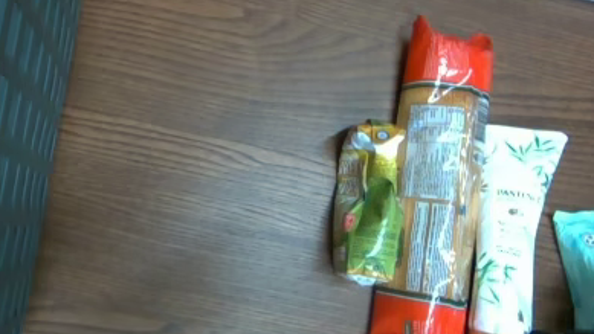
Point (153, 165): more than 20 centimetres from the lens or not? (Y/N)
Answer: Y
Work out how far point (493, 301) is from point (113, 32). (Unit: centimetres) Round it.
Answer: The vector from point (493, 301) to point (113, 32) has a length of 40 centimetres.
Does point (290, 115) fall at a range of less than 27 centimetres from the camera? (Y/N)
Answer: N
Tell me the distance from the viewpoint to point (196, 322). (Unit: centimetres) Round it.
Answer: From where the picture was taken, point (196, 322) is about 41 centimetres away.
